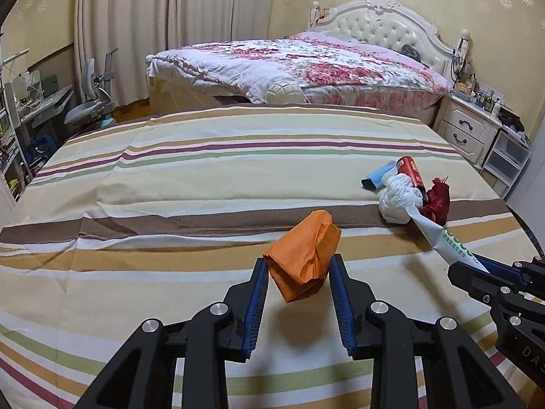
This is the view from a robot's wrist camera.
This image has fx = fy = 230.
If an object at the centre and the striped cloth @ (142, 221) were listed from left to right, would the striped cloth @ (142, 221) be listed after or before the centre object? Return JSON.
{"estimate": "before"}
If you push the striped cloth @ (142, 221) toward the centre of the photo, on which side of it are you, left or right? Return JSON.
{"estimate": "left"}
